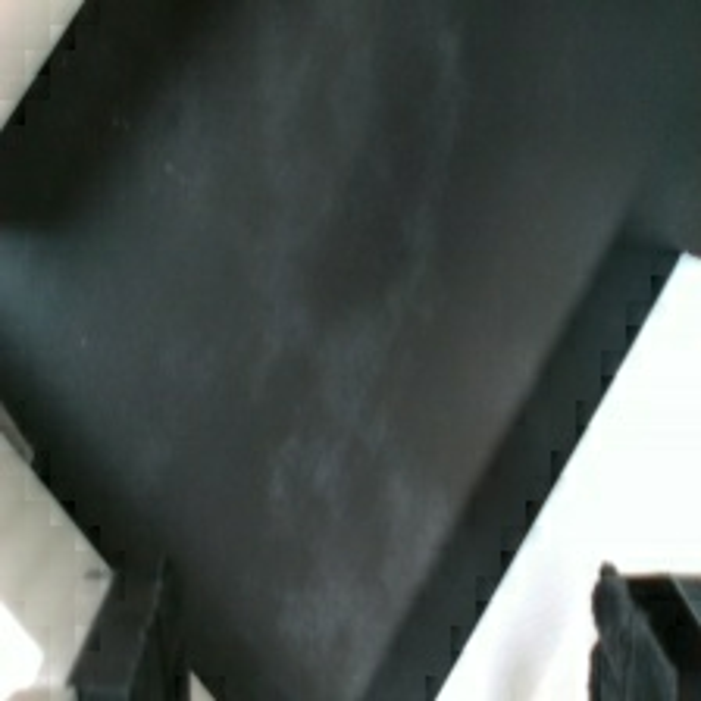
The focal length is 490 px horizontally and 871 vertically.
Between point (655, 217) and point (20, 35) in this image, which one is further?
point (655, 217)

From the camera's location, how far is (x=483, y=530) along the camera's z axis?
14.9 centimetres

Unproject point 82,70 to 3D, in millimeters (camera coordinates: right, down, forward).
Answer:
(-72, -41, 130)

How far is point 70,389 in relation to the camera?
5.47 inches

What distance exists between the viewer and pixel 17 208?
0.439 feet

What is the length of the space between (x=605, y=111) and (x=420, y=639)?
101 millimetres

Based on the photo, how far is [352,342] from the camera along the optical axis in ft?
0.462

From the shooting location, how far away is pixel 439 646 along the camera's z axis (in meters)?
0.153

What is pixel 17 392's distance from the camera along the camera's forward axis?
0.139m

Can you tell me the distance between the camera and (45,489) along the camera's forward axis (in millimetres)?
140

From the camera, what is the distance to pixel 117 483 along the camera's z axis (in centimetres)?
14.2

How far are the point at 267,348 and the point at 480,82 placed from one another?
0.071m

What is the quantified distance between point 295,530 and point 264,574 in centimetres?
1.2

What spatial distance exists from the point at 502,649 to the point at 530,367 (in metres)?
0.045

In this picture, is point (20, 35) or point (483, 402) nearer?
point (20, 35)

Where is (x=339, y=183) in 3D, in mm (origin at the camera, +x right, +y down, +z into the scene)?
(-4, -25, 135)

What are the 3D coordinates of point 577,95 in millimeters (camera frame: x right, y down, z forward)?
(60, -38, 135)

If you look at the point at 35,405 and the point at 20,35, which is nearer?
the point at 20,35

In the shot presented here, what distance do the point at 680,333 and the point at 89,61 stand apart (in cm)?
16.7

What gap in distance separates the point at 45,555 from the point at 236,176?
2.90 inches

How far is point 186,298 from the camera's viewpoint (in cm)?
13.8
